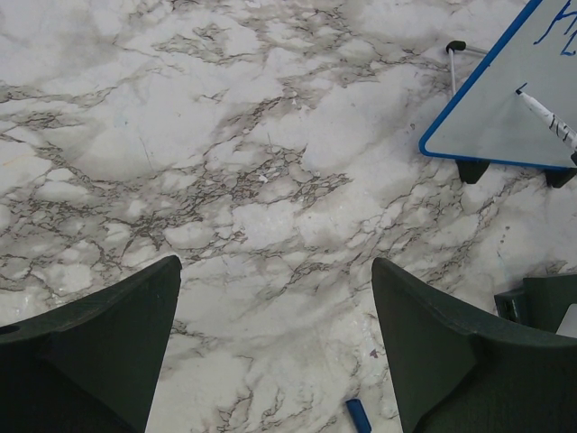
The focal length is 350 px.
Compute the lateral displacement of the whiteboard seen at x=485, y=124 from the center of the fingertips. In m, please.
right by 0.195
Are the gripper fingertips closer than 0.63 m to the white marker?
yes
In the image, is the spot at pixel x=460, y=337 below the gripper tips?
yes
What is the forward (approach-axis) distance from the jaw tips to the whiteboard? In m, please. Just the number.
0.208
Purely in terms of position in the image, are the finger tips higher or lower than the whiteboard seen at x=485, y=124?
lower
